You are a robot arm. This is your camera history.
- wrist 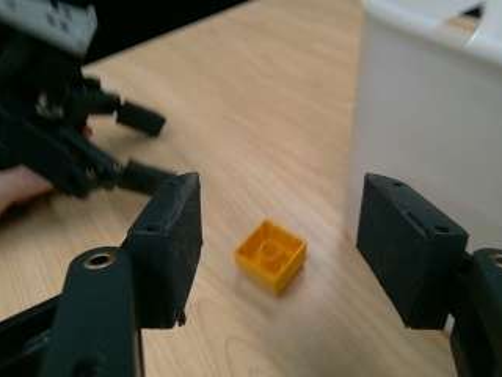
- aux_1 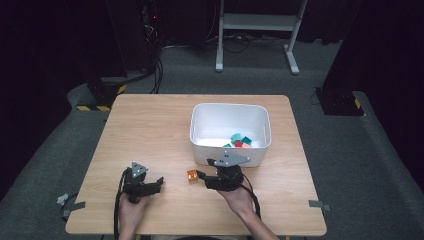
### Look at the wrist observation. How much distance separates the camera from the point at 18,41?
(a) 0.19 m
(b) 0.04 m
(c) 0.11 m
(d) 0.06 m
(a)

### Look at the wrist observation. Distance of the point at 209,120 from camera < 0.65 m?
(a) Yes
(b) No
(a)

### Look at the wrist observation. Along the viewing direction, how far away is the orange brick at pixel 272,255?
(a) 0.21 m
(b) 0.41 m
(a)

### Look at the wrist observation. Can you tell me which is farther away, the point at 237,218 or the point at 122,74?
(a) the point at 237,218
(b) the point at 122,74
(b)

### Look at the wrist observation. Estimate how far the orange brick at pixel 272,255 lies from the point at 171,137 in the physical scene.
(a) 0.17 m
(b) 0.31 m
(a)

